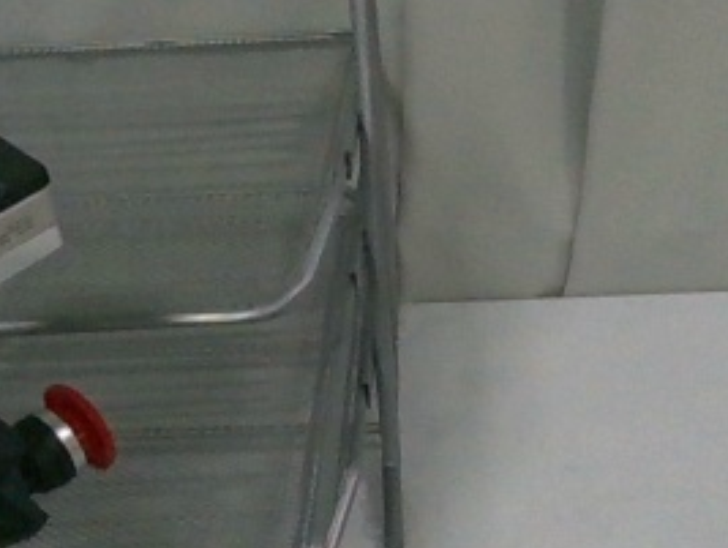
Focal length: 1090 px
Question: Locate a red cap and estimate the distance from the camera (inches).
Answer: x=80, y=429, 14.7 in

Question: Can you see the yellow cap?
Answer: no

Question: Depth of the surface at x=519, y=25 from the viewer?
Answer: about 26.0 in

